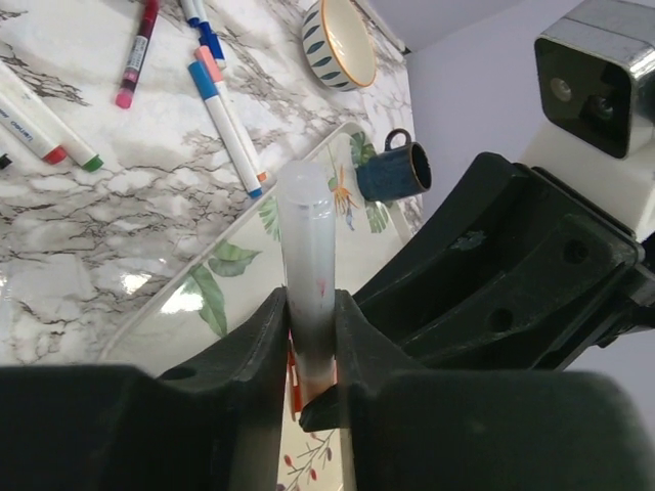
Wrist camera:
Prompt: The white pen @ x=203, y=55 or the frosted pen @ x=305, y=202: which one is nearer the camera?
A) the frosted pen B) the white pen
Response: A

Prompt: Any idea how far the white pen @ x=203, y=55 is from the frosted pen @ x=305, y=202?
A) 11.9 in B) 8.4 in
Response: A

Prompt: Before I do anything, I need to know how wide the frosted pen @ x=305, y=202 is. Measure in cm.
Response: 1.3 cm

